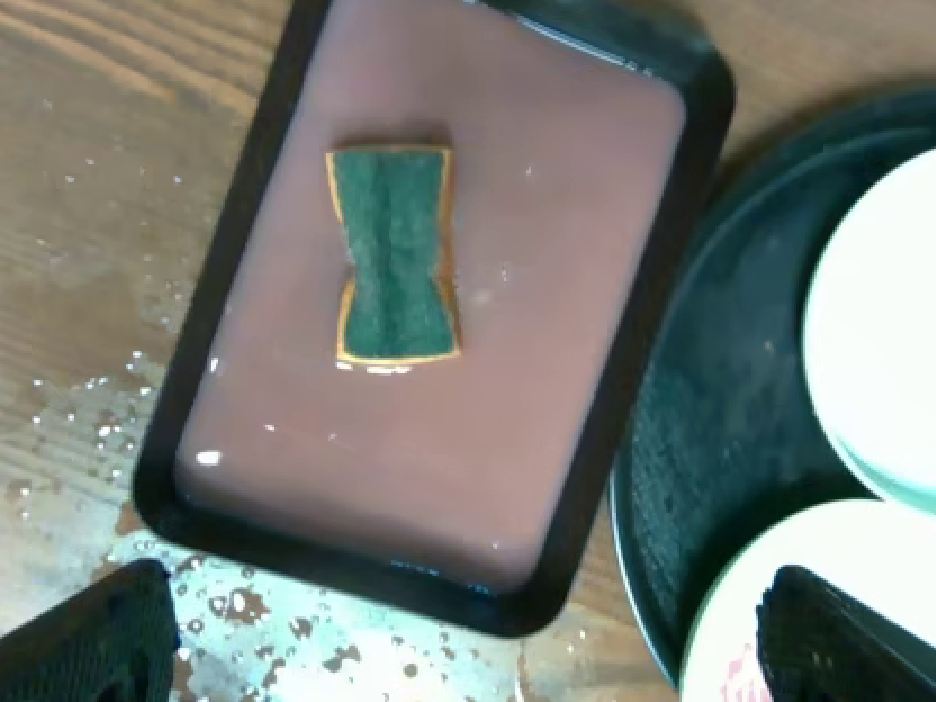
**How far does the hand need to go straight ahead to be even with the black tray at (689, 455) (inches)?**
In the pointing direction, the distance still to close between the jaws and the black tray at (689, 455) is 8.8 inches.

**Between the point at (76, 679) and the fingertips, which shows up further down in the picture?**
In the picture, the point at (76, 679) appears further down.

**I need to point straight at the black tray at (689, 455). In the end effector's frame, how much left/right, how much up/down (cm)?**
The alignment correction needed for the black tray at (689, 455) in the gripper's own frame is 10.7 centimeters to the right and 13.2 centimeters down.

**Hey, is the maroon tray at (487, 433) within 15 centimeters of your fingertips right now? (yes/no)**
No.

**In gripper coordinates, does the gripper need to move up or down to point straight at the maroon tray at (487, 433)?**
For pointing at the maroon tray at (487, 433), the required vertical shift in the gripper's frame is down.

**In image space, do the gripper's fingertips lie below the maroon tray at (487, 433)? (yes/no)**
Yes.

